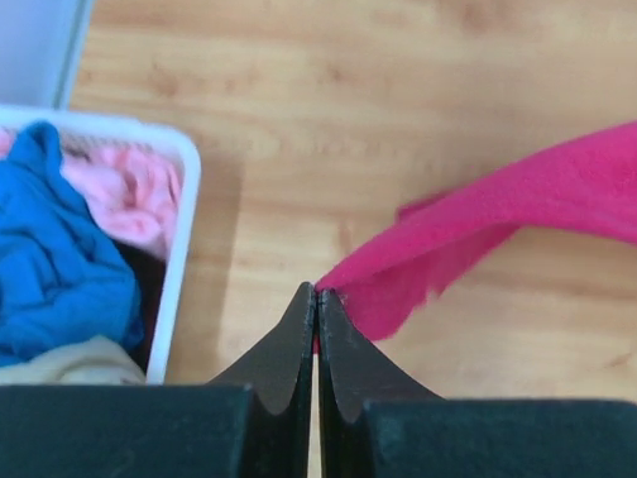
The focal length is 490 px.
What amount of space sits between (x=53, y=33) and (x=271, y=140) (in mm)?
292

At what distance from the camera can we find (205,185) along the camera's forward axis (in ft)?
1.679

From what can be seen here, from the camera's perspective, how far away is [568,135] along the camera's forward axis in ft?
1.634

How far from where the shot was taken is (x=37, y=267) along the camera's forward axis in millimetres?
406

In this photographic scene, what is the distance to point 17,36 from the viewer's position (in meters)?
0.517

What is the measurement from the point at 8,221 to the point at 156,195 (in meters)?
0.119

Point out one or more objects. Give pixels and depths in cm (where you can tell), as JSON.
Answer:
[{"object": "white lattice basket", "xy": [172, 276], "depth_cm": 38.8}, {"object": "cloth", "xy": [540, 210]}]

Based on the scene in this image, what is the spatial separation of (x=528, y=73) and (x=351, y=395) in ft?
1.726

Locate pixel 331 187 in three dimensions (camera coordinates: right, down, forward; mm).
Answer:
(14, -52, 503)

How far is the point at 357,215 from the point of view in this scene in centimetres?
49.7

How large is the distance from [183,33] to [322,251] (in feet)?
0.948

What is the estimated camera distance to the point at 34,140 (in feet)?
1.293

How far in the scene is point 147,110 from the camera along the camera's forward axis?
1.737ft

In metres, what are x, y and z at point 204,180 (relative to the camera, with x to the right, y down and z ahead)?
(-0.119, -0.061, 0.513)

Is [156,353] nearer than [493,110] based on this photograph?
Yes

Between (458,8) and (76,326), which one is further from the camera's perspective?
(458,8)

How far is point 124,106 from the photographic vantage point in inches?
20.92
